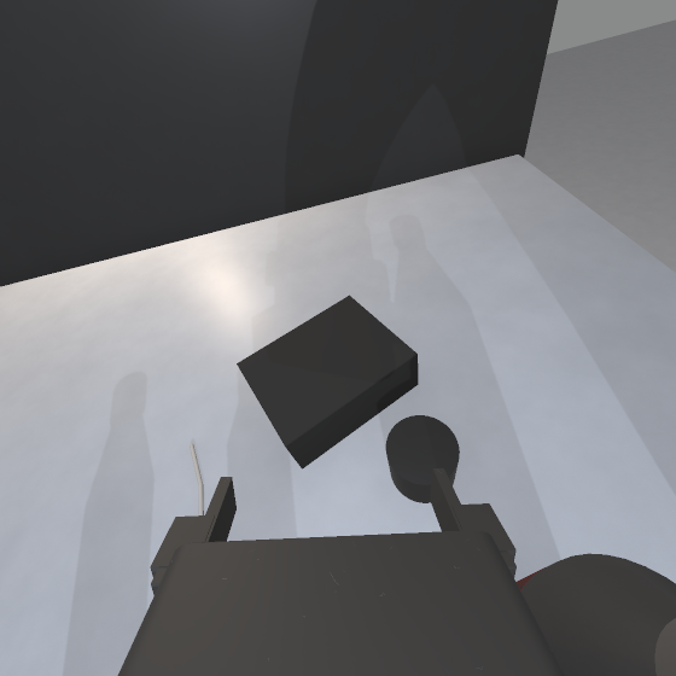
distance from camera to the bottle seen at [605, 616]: 9.6 centimeters
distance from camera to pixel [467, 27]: 45.3 centimeters
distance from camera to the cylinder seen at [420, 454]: 24.7 centimeters
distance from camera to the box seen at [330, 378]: 29.7 centimeters
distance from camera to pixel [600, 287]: 37.0 centimeters
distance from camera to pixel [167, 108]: 47.1 centimeters
